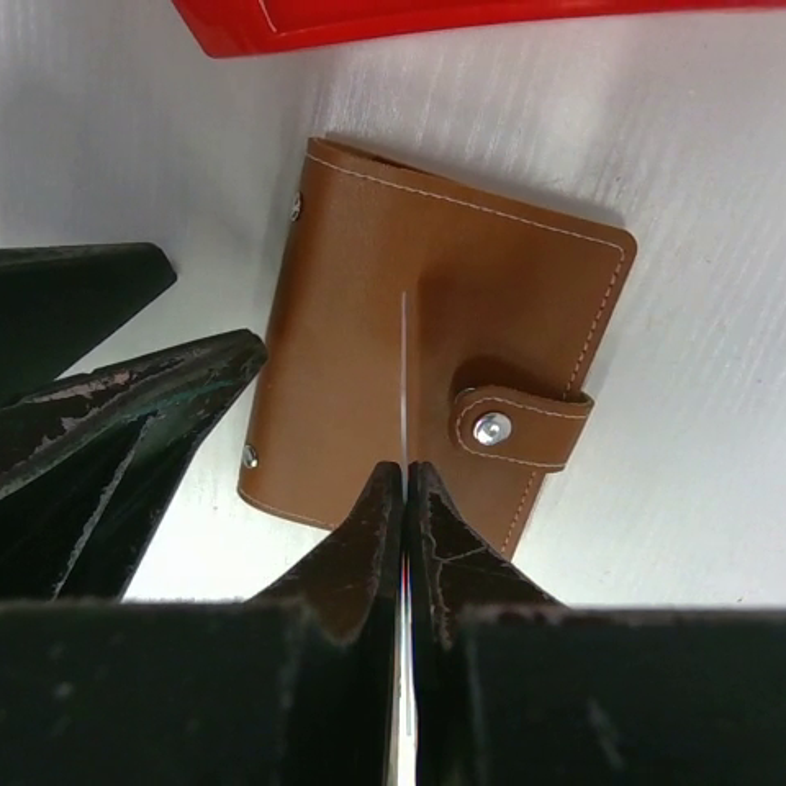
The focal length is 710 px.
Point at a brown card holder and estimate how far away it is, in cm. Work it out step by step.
Location: (447, 290)
Opposite edges: (271, 319), (589, 408)
Apparent size = √((589 - 271)² + (408 - 319)²) = 330 px
Actual size ≈ 8.5 cm
Distance from the camera = focal length × actual size / apparent size = 710 × 8.5 / 330 = 18.3 cm
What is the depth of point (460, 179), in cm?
17.0
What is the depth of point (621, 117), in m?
0.160
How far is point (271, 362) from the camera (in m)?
0.188
